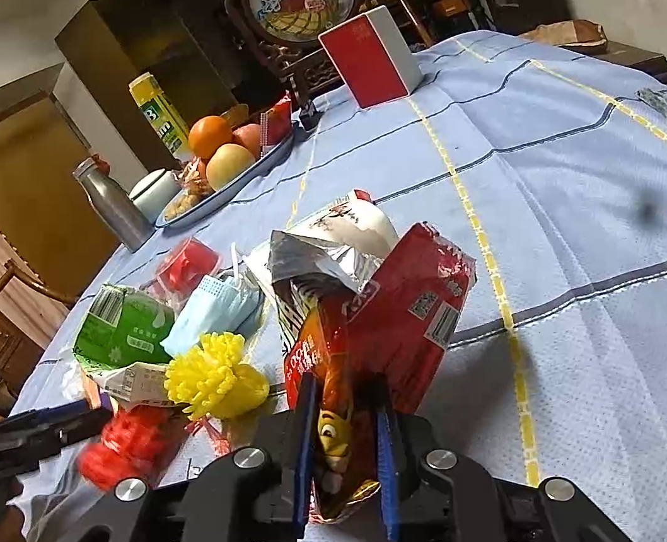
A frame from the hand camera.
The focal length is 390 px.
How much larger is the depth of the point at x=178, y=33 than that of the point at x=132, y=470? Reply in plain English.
Depth difference is 2400 mm.
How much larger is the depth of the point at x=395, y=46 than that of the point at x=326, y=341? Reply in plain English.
Depth difference is 395 mm.
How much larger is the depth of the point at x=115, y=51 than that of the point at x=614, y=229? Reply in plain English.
Depth difference is 1731 mm.
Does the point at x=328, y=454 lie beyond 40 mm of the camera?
yes
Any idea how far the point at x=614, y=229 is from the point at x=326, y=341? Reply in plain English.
158 mm
